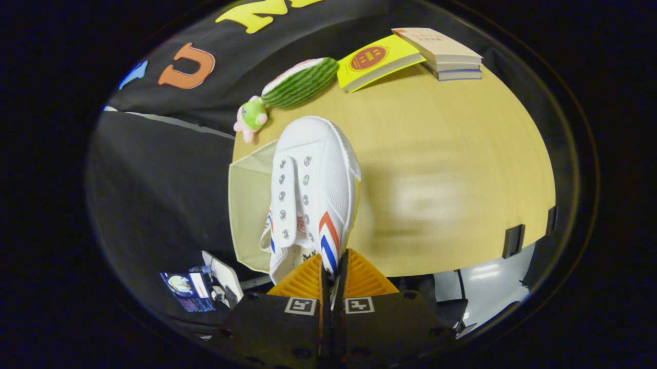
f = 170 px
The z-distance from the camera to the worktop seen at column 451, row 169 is 17.5 cm.
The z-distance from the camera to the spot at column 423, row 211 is 18.8 cm.
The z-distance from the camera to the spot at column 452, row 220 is 16.8 cm.
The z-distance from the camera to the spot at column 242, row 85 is 50.4 cm.
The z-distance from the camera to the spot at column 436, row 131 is 18.8 cm.
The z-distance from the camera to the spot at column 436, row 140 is 18.8 cm.
